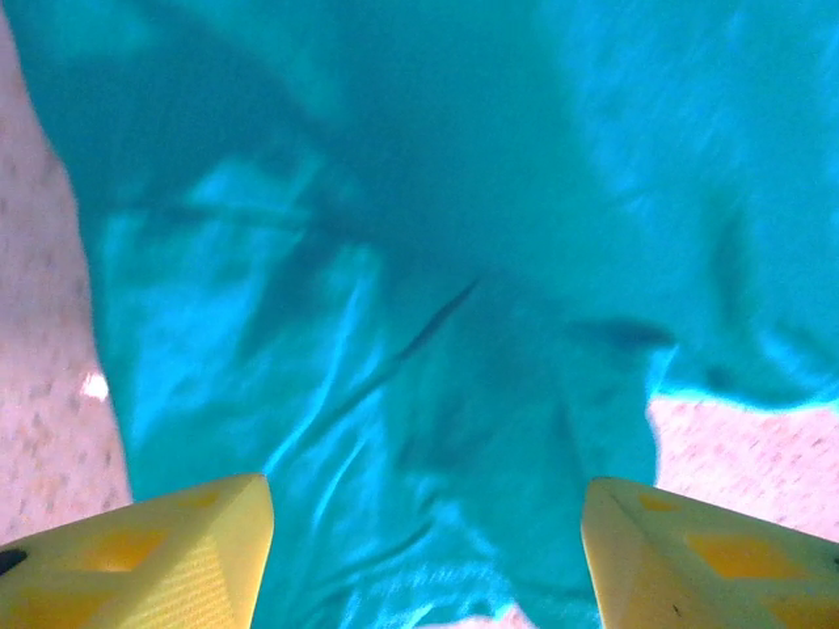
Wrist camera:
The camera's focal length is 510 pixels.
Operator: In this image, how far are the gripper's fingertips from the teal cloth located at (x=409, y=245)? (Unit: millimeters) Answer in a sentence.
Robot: The straight-line distance between the gripper tips and the teal cloth located at (x=409, y=245) is 71 mm.
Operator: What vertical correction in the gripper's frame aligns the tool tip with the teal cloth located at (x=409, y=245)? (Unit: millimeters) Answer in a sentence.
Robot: The up/down move of the end effector in its own frame that lines it up with the teal cloth located at (x=409, y=245) is 26 mm up.
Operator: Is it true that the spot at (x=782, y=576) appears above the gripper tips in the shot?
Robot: No.
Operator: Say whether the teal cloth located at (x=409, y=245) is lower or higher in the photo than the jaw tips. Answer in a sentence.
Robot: The teal cloth located at (x=409, y=245) is higher in the photo.
